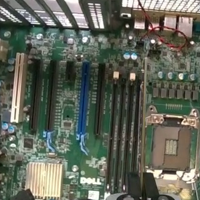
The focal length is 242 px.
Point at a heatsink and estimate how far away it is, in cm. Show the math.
Position in the image: (45, 178)
Edge pixels: (44, 160), (44, 199)
Size in the image = 199 − 160 = 39 px
Physical size ≈ 4.6 cm
Depth = focal length × physical size / size in the image = 242 × 4.6 / 39 = 28.5 cm
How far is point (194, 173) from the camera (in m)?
0.312
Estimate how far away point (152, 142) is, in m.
0.312
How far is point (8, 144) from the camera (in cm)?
30.8
